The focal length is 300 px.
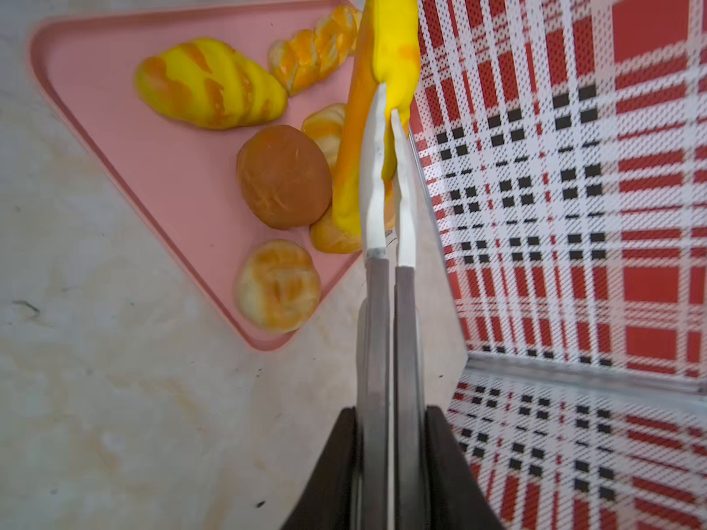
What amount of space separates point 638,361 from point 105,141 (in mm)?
797

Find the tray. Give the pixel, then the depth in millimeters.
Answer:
(107, 105), 223 millimeters

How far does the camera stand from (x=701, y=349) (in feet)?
1.43

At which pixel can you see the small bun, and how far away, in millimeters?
(279,284), 264 millimeters

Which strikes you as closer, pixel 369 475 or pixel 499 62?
pixel 369 475

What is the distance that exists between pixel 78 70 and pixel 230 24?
13.6 centimetres

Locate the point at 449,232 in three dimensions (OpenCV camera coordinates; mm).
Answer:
(215, -68, 637)

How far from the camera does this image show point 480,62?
461 millimetres

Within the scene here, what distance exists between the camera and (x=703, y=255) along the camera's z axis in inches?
15.20

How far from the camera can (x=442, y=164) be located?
58.2cm

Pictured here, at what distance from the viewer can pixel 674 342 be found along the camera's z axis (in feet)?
1.50

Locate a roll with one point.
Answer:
[394,45]

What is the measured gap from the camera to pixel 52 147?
0.673 ft

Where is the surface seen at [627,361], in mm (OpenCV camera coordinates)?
(524, 173, 518)

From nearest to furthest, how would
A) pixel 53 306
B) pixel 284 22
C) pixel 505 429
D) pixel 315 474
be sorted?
1. pixel 315 474
2. pixel 53 306
3. pixel 284 22
4. pixel 505 429

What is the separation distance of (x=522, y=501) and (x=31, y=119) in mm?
701

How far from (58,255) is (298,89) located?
0.24 metres

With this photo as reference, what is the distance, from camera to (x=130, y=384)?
22.8 cm

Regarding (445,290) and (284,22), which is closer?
(284,22)

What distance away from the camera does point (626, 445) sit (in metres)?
0.46
